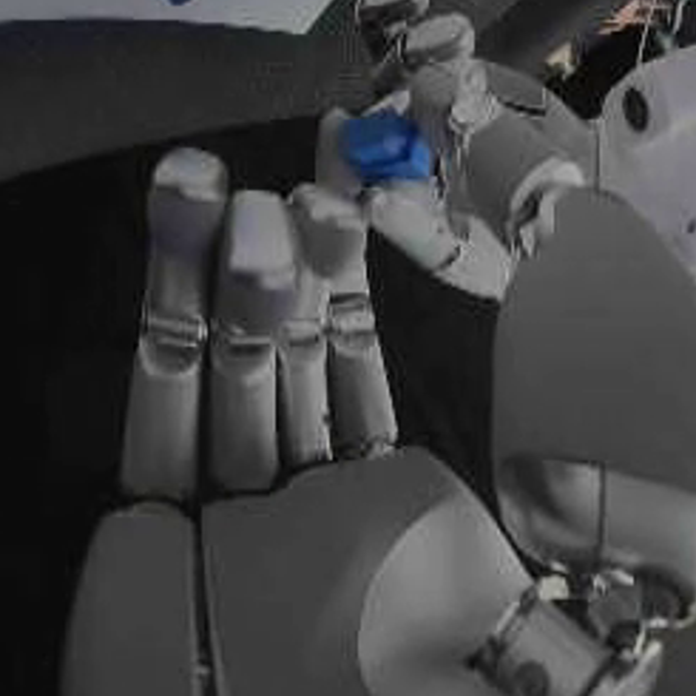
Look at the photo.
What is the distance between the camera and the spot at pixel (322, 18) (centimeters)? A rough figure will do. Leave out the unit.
29
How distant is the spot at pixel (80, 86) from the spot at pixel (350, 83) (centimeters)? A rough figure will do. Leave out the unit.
37
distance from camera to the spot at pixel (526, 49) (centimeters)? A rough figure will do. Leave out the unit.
100
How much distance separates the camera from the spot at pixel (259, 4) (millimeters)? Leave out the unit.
231
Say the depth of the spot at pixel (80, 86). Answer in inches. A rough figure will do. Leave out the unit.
8
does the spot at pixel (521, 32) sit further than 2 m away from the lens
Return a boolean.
false
